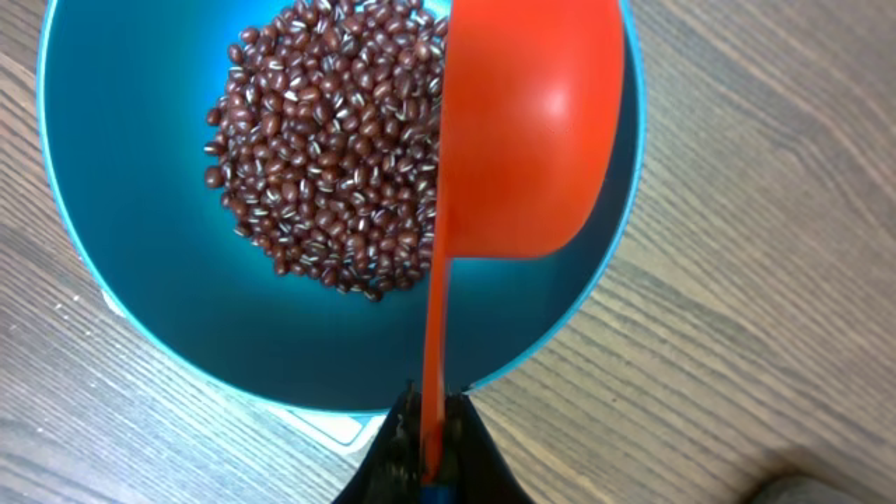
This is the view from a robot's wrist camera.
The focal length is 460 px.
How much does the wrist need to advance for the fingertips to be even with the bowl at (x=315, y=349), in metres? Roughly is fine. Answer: Close to 0.06 m.
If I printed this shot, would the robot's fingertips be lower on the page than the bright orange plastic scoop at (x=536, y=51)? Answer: Yes.
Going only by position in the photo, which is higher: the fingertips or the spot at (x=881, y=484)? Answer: In the photo, the fingertips appear higher than the spot at (x=881, y=484).
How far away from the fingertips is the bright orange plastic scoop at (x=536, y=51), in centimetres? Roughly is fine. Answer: 8 cm away.
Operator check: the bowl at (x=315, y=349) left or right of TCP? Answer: Left, I think.
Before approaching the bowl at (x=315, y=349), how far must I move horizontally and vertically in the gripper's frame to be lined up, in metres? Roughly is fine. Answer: The gripper should go 0.05 m to the left and 0.03 m down.
